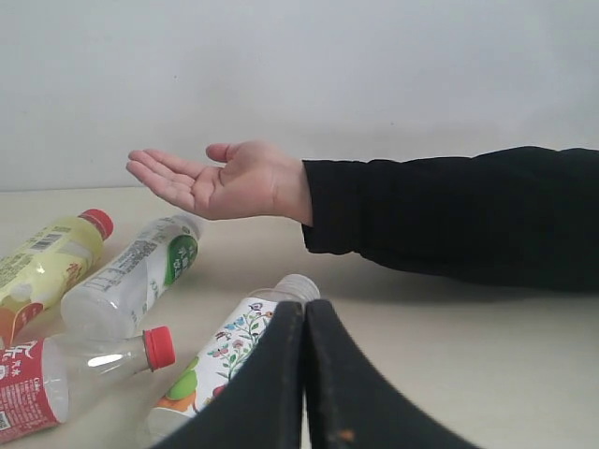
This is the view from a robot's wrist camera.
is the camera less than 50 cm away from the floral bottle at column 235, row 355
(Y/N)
Y
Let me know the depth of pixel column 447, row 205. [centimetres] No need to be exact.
37 cm
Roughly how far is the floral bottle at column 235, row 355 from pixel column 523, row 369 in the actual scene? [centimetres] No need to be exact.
23 cm
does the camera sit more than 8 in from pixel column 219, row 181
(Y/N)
Y
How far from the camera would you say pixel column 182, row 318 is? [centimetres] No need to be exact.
45 cm
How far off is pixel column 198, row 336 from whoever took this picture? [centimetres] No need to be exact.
43 cm
